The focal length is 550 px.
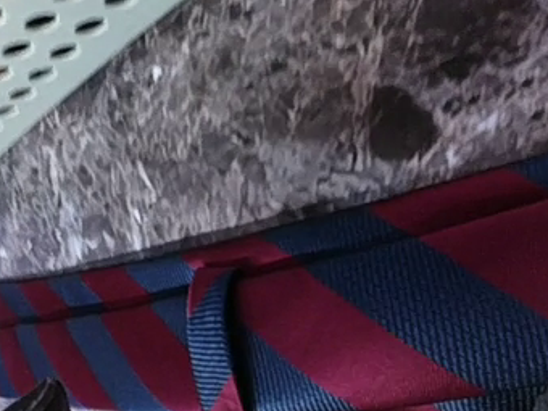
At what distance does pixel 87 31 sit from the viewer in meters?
0.14

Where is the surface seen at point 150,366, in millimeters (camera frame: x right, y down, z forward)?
(-37, 49, 159)

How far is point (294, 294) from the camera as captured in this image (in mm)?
119

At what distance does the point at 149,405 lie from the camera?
0.525ft

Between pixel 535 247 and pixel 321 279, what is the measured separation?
4.5cm

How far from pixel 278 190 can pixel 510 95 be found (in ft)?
0.20

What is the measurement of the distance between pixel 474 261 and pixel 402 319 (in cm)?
1.8

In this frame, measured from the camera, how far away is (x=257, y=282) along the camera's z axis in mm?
127

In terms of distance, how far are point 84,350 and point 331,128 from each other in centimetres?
12.1

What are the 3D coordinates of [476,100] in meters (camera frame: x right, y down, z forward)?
(0.040, -0.020, 0.101)

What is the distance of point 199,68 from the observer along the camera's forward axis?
0.15 m

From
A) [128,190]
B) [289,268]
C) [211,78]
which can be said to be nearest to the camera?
[289,268]

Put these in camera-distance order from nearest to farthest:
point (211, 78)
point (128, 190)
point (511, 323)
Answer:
point (511, 323), point (211, 78), point (128, 190)

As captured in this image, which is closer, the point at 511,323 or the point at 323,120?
the point at 511,323

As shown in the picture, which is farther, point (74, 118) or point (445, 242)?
point (74, 118)

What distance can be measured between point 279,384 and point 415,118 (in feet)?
0.21

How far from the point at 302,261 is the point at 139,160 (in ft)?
0.23

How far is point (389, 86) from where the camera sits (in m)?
0.11

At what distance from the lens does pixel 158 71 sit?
0.16 m

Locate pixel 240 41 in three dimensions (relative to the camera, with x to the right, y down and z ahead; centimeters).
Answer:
(-0.9, -4.2, 13.6)

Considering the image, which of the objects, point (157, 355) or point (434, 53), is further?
point (157, 355)

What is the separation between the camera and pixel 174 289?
15.6 cm

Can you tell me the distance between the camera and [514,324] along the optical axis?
0.292 feet
